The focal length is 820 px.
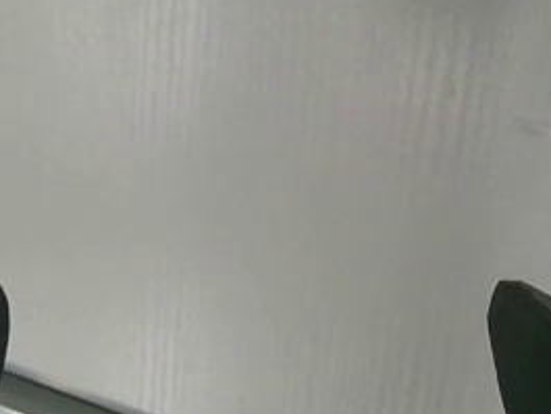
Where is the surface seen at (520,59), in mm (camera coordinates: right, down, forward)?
(74, -45, 244)

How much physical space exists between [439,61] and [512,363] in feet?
0.444

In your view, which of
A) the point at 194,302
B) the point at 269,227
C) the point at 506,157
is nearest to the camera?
the point at 506,157

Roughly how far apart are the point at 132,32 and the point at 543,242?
15.8 centimetres

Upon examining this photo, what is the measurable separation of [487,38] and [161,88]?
0.117 meters

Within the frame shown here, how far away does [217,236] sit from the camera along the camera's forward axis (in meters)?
0.314

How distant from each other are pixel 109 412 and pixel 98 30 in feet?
0.610

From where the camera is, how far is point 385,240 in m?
0.288

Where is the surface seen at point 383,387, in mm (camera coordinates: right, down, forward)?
(42, 70, 317)

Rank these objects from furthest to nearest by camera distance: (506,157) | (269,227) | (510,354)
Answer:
(269,227), (506,157), (510,354)

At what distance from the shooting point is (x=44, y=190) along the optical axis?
336mm

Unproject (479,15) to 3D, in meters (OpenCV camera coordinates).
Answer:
(0.061, -0.057, 0.243)

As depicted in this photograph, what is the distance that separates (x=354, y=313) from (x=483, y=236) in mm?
60

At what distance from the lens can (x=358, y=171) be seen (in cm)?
28.1

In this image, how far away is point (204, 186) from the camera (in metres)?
0.306

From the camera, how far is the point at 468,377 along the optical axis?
301mm

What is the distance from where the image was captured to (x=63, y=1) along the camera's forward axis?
29.3cm

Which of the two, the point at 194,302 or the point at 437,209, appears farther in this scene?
the point at 194,302

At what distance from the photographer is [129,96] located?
0.301 m

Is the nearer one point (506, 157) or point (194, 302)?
point (506, 157)

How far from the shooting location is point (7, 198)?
13.64 inches
